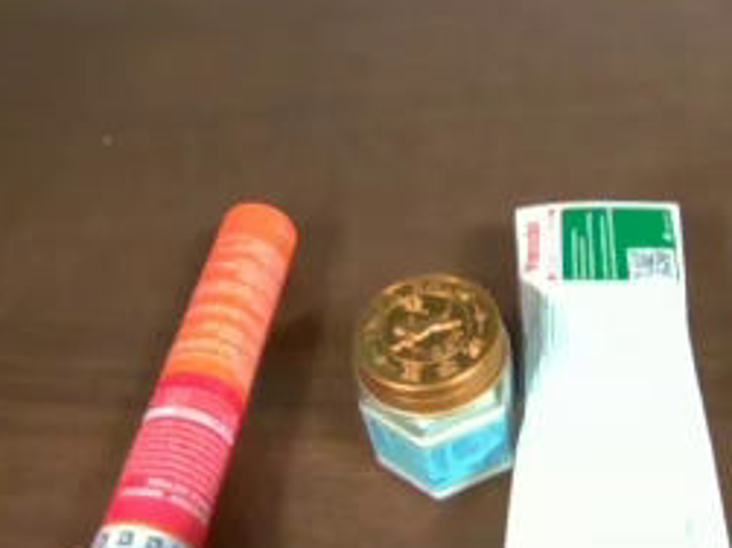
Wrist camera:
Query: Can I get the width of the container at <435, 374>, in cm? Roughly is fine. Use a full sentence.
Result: From the image, the width of the container at <435, 374> is estimated at 4 cm.
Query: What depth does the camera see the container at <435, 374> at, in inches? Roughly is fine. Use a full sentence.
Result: The distance from the camera to the container at <435, 374> is 9 in.
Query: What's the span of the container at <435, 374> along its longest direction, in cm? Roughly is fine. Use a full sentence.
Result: A ruler laid along the container at <435, 374> would read about 6 cm.
